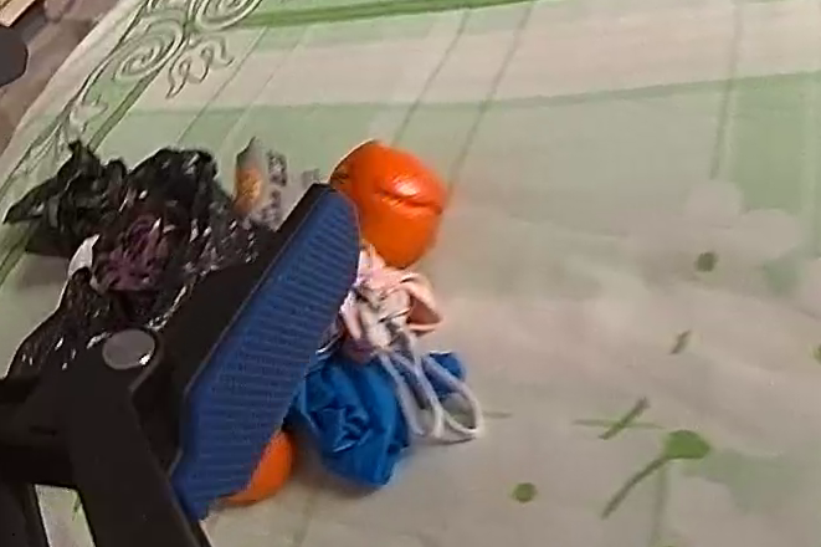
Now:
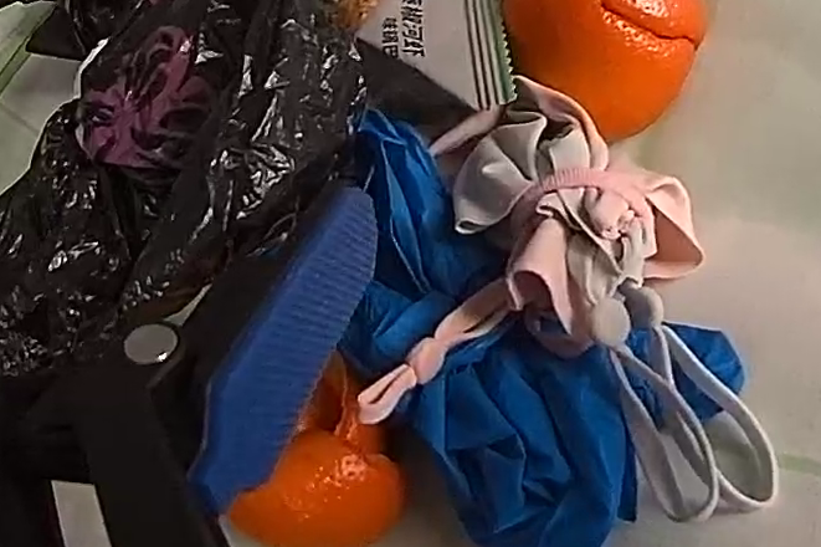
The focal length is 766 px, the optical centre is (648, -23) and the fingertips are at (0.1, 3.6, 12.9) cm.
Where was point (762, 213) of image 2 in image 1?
[478, 293]
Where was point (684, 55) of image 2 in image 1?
[430, 214]
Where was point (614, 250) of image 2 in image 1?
[378, 303]
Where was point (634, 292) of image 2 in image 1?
[393, 325]
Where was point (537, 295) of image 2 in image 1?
[344, 330]
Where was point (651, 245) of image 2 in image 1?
[405, 307]
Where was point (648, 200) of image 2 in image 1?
[403, 286]
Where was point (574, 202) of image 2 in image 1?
[359, 283]
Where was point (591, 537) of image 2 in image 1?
[382, 450]
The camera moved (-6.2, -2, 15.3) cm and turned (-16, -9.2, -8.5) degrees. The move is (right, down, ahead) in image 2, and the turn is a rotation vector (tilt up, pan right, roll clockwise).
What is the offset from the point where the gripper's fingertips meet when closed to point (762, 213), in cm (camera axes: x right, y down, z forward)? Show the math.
Same point in image 1: (478, 293)
Lens distortion: too large to triangulate
Estimated depth ≈ 17.4 cm
Right of the camera ≈ 2.7 cm
Down from the camera ≈ 5.6 cm
From the fingertips = (right, down, depth) − fingertips = (2.7, 5.6, 17.4) − (0.1, 3.6, 12.9) = (2.6, 2.0, 4.5) cm
Between the fingers? no
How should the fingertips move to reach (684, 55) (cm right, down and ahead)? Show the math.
Same point in image 1: (430, 214)
Lens distortion: too large to triangulate
Estimated depth ≈ 19.9 cm
Right of the camera = (x − centre x) × depth / focal length = (684 − 648) × 19.9 / 766 = 0.9 cm
Down from the camera = (y − centre y) × depth / focal length = (55 − (-23)) × 19.9 / 766 = 2.0 cm
From the fingertips = (right, down, depth) − fingertips = (0.9, 2.0, 19.9) − (0.1, 3.6, 12.9) = (0.8, -1.6, 7.0) cm
Between the fingers? no
